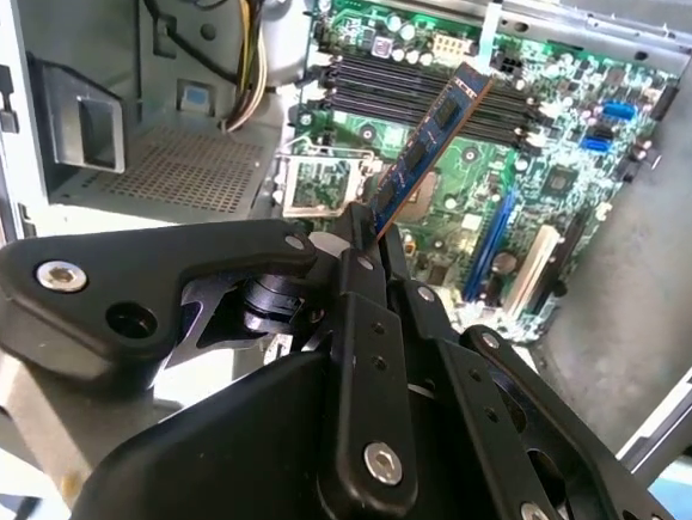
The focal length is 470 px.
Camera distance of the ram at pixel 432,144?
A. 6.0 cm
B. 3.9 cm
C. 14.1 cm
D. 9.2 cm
C
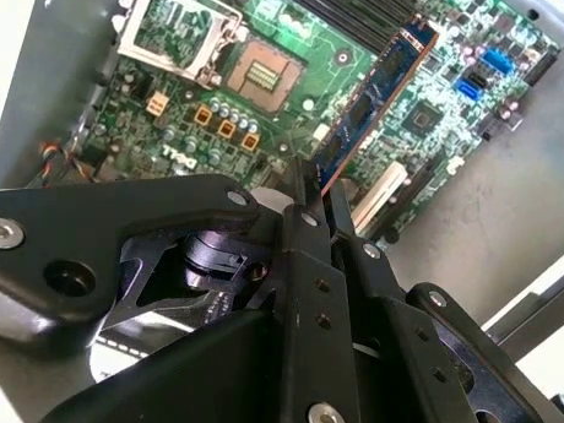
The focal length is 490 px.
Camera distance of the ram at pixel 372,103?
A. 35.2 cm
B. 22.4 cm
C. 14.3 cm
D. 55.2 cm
C
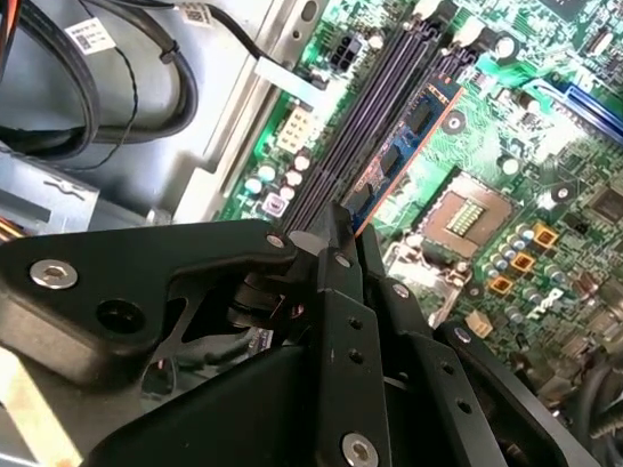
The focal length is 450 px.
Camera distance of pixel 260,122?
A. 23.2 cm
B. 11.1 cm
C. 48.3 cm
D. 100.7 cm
A
